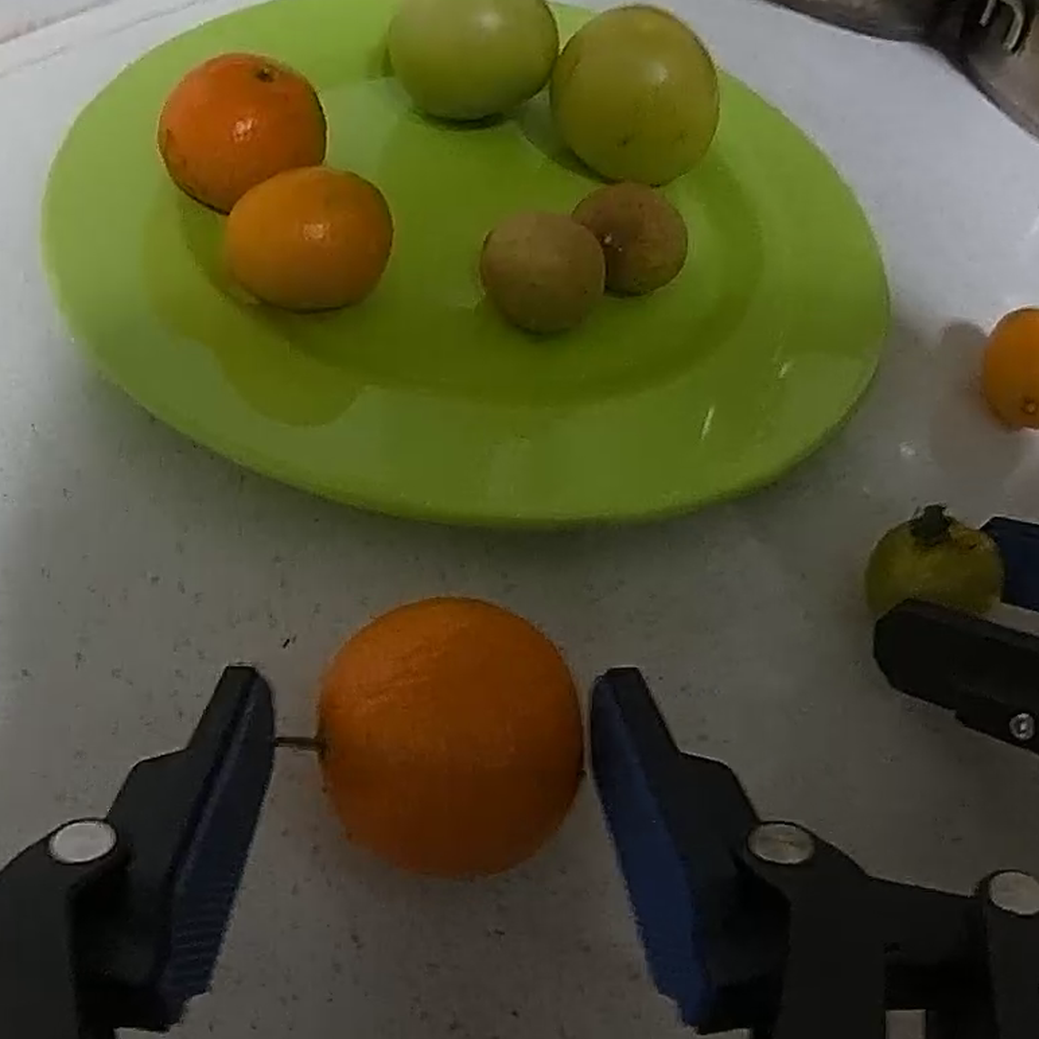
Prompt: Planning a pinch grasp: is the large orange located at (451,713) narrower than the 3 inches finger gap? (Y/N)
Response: Y

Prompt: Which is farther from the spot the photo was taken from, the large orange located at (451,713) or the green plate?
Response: The green plate

